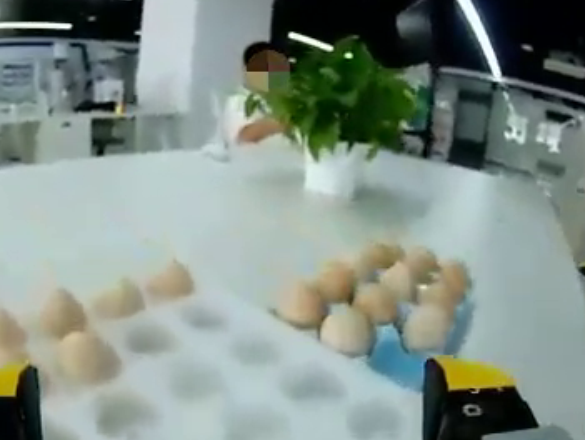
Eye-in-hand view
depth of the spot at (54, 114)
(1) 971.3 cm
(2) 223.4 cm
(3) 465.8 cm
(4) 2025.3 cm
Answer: 2
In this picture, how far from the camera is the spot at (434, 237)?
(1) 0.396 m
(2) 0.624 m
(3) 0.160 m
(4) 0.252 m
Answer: 2
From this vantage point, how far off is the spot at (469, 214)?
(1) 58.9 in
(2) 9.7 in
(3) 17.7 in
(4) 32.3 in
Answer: 4
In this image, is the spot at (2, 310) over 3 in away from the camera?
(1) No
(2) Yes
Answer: 2
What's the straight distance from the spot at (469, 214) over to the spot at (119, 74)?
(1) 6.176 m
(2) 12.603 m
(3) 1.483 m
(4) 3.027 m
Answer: 1
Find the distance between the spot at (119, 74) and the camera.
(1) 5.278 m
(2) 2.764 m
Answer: 1
